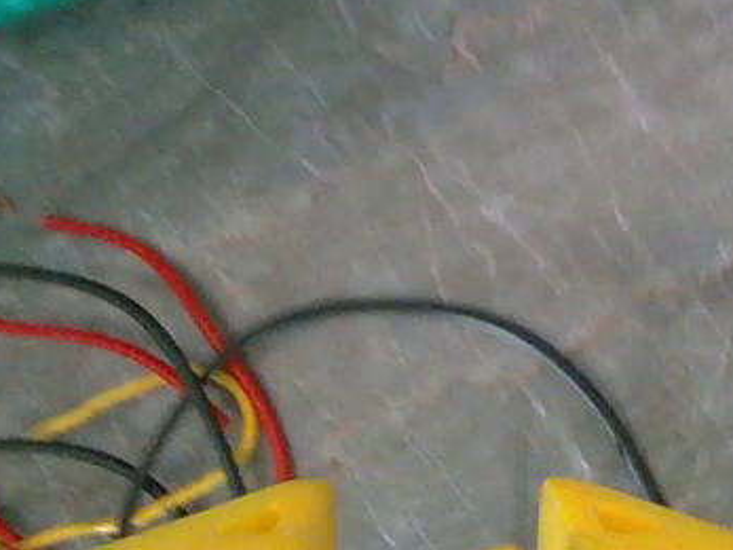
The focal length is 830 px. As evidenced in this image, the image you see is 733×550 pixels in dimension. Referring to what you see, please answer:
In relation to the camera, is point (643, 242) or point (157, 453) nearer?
point (643, 242)

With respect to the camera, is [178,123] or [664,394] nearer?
[664,394]

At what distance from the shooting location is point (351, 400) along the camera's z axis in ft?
0.605

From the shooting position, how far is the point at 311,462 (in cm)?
18.8

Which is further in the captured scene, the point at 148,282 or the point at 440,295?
the point at 148,282

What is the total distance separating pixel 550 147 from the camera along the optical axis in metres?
0.169

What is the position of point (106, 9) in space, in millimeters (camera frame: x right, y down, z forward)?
(-65, -67, 208)

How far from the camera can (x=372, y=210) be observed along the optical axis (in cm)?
18.3

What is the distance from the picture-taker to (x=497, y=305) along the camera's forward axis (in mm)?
173

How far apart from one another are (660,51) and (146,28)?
0.123 meters

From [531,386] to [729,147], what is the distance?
0.062 meters

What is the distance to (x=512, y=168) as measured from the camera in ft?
0.563

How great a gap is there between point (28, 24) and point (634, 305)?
167mm

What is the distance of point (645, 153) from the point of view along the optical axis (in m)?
0.162

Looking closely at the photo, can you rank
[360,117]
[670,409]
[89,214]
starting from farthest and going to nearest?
1. [89,214]
2. [360,117]
3. [670,409]

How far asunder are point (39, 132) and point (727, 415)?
0.176m

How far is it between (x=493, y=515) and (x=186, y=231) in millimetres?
95

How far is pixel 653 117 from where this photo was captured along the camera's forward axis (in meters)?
0.161

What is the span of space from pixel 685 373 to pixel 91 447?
139 mm

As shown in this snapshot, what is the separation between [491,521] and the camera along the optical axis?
6.83 inches

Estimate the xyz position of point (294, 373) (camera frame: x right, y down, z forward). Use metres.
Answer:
(-0.016, 0.022, 0.189)

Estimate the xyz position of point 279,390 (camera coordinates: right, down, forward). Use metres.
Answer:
(-0.019, 0.026, 0.191)

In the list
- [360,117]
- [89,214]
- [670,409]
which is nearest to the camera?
[670,409]
